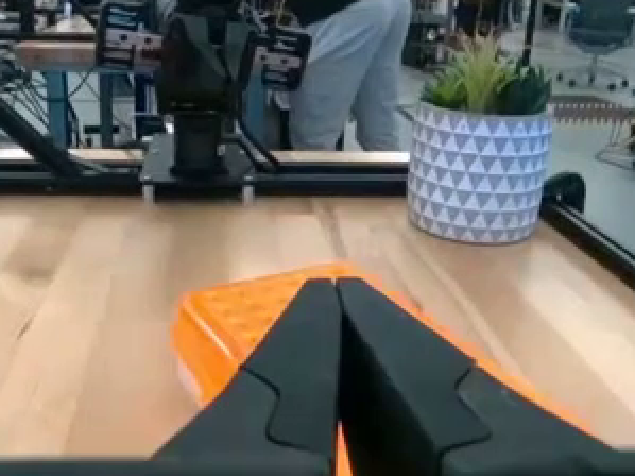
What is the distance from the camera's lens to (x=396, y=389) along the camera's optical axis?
75 mm

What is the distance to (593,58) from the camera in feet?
14.441

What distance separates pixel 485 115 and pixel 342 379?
22.06 inches

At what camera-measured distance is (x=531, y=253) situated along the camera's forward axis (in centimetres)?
63.7

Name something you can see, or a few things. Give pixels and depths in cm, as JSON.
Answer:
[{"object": "white patterned pot", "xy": [483, 149], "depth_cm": 61.7}]

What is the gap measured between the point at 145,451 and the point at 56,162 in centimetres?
44.2

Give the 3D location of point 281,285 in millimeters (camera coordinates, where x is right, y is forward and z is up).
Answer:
(-23, 429, -29)

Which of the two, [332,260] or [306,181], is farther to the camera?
[306,181]

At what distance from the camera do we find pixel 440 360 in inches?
3.10

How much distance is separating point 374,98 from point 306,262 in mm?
1561

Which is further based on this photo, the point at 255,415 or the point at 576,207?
the point at 576,207

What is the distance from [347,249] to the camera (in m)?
0.621

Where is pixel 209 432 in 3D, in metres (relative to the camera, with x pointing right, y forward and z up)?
(-0.010, 0.062, -0.017)

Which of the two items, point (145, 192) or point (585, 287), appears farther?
point (145, 192)

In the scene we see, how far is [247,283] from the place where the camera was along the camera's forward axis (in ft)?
1.405

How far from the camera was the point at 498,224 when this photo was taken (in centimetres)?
64.2

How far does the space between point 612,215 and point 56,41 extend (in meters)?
2.373

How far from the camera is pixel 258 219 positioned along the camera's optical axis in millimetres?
676
